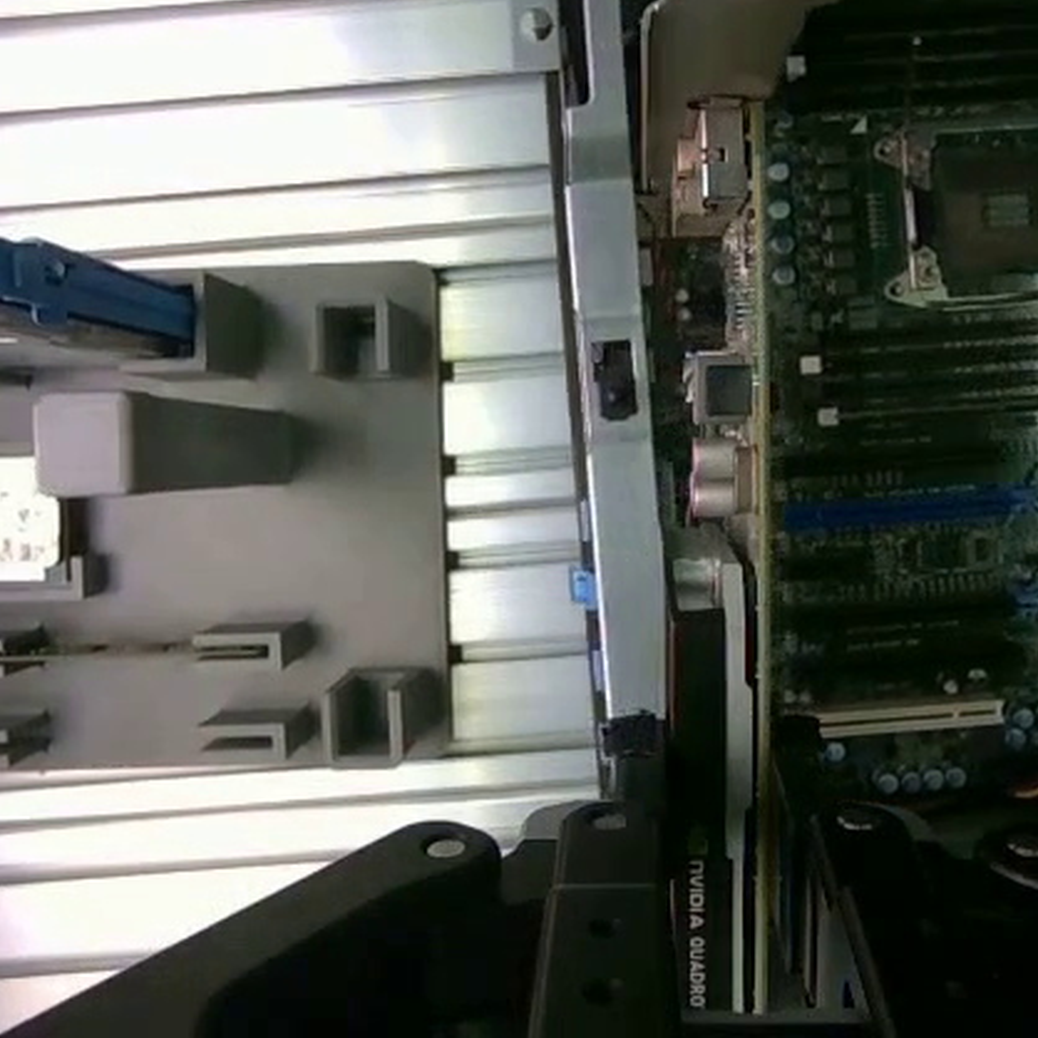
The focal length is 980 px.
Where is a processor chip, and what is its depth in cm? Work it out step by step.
Position in the image: (6, 527)
Edge pixels: (6, 458), (6, 582)
Size in the image = 582 - 458 = 124 px
Actual size ≈ 5.1 cm
Depth = focal length · actual size / size in the image = 980 · 5.1 / 124 = 40.3 cm
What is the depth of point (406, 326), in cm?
38.9
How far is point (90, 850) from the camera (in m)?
0.417
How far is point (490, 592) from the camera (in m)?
0.414
